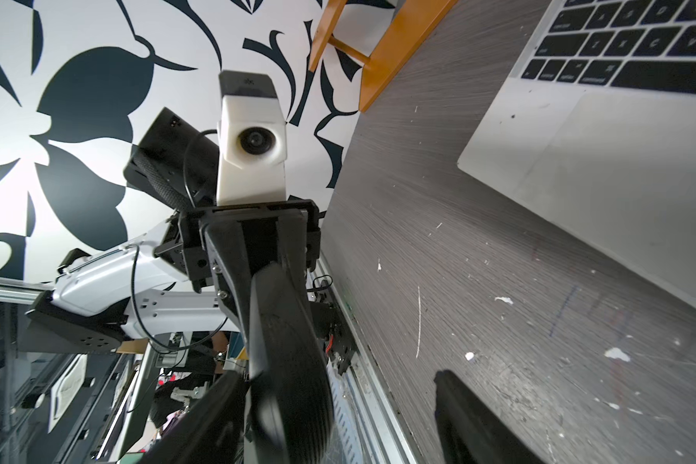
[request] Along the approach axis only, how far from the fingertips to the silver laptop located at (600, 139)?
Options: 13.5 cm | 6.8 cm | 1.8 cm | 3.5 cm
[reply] 13.5 cm
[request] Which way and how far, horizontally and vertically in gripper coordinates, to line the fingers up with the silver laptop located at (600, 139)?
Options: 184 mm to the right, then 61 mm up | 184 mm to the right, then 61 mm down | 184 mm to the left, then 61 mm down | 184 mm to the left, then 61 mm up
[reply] 184 mm to the right, then 61 mm up
